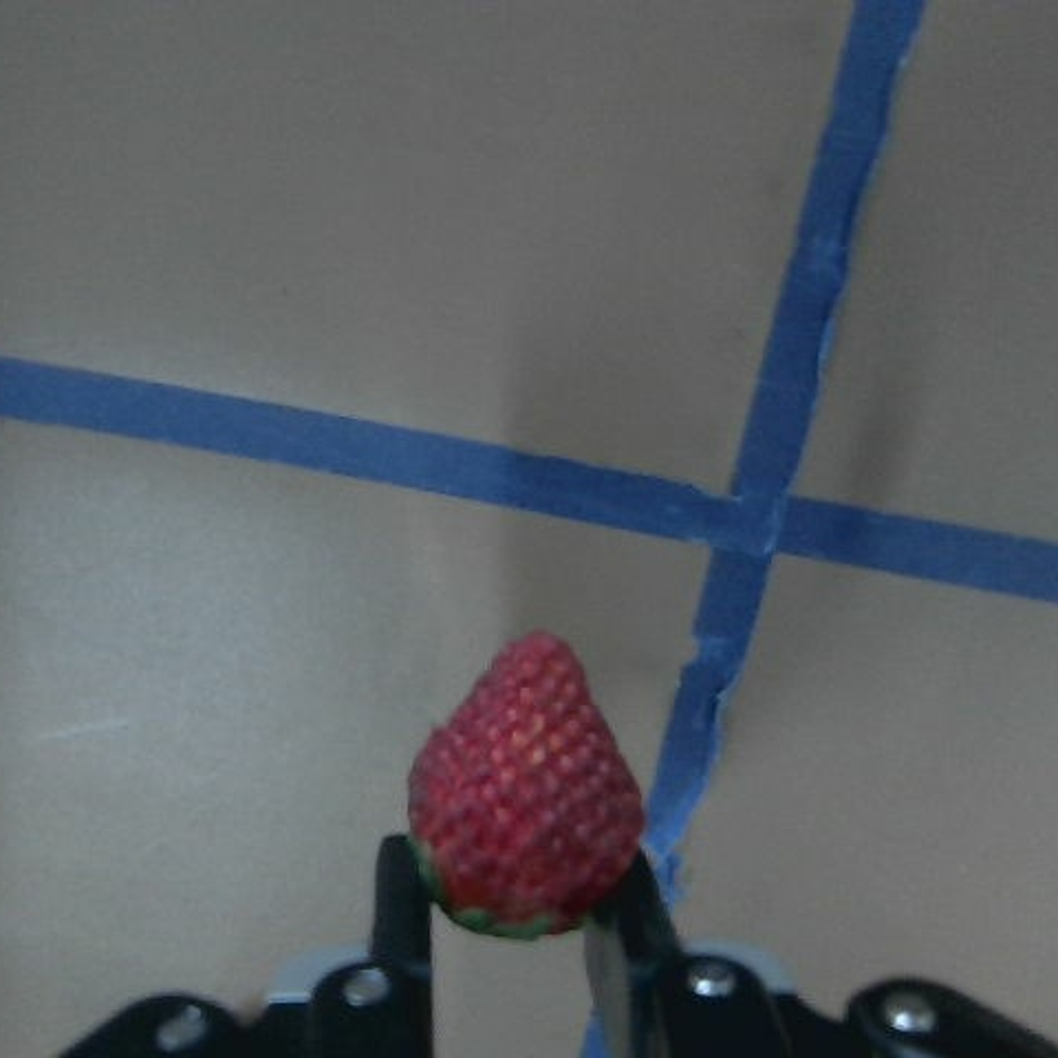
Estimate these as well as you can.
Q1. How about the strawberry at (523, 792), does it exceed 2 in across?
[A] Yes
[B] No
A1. B

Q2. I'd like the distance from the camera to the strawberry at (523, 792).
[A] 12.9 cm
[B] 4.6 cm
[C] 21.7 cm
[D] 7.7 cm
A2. A

